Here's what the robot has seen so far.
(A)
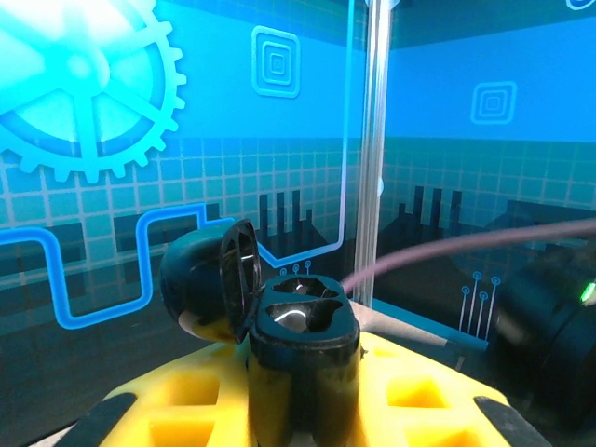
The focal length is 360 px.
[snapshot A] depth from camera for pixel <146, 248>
55.7 centimetres
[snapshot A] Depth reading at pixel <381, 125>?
84.6 centimetres
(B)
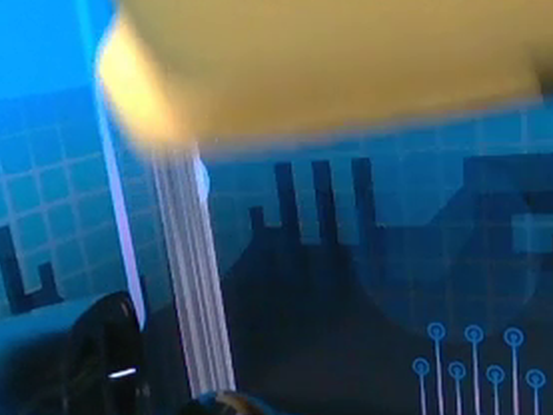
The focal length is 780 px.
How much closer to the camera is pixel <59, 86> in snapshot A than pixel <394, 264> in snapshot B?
31.2 centimetres
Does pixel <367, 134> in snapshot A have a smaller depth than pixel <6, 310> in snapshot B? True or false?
false
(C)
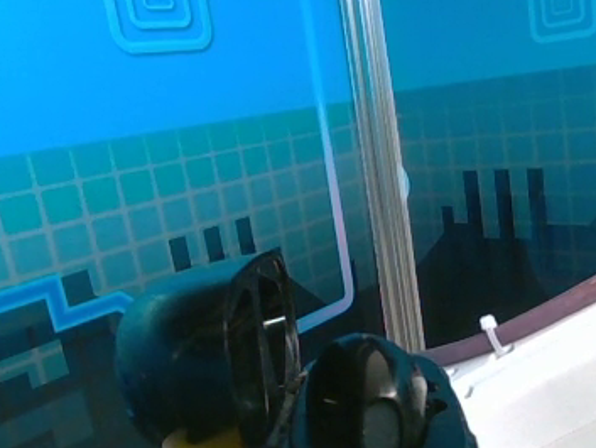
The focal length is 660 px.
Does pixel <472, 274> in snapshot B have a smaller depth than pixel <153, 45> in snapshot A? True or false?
false
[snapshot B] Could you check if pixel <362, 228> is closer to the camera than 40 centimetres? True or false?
false
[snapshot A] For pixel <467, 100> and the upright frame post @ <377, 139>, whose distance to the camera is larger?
the upright frame post @ <377, 139>
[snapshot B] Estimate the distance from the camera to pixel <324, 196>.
78.1 centimetres
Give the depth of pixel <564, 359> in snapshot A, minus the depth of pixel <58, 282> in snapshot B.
-58.0 centimetres
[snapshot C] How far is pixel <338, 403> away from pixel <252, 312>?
1.9 centimetres
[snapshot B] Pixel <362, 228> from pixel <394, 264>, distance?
4.7 centimetres
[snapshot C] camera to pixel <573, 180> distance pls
70.5 centimetres
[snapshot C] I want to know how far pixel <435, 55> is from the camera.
79.4 centimetres
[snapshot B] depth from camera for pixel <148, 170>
83.6 centimetres
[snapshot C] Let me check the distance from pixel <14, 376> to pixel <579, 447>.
50.7 centimetres
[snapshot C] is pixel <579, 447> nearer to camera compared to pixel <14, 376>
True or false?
true
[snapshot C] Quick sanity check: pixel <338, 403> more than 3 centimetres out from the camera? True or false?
true
